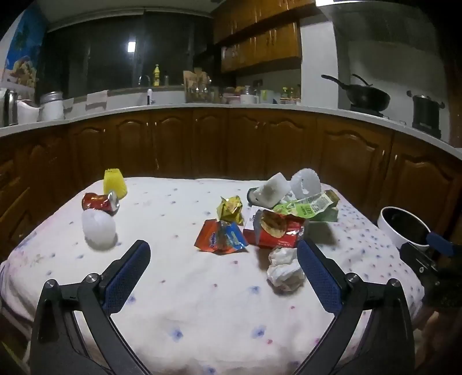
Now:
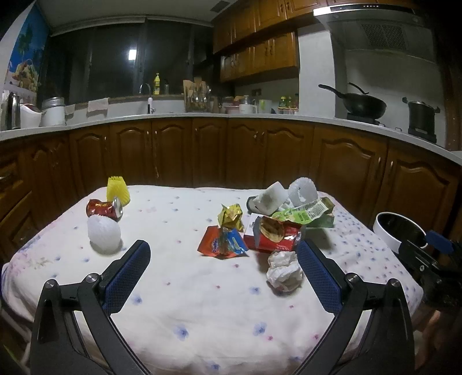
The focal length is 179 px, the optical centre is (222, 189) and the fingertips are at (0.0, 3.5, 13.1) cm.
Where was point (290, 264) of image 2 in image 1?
[292, 262]
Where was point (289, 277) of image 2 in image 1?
[291, 275]
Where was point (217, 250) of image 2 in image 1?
[215, 245]
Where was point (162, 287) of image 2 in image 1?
[157, 285]
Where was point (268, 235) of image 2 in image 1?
[269, 230]
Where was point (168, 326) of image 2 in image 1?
[162, 327]
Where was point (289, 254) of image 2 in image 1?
[291, 251]
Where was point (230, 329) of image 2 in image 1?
[227, 331]
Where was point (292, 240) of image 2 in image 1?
[295, 235]
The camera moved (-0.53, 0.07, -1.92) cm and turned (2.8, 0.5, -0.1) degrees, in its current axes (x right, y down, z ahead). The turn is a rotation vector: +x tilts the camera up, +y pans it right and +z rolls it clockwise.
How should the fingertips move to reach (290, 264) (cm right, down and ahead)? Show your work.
Match in image 1: (292, 262)
Lens distortion: too large to triangulate
Estimated depth ≈ 22.5 cm
Right of the camera ≈ 9.6 cm
Down from the camera ≈ 10.7 cm
From the fingertips = (right, down, depth) − fingertips = (9.6, 10.7, 22.5) − (0.0, 3.5, 13.1) = (9.6, 7.2, 9.4) cm
Would the fingertips close on that exact spot? no
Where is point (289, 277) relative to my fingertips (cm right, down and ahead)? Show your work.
Match in image 1: (291, 275)
Lens distortion: too large to triangulate
Estimated depth ≈ 21.3 cm
Right of the camera ≈ 9.3 cm
Down from the camera ≈ 12.1 cm
From the fingertips = (right, down, depth) − fingertips = (9.3, 12.1, 21.3) − (0.0, 3.5, 13.1) = (9.3, 8.6, 8.2) cm
Would the fingertips close on that exact spot? no
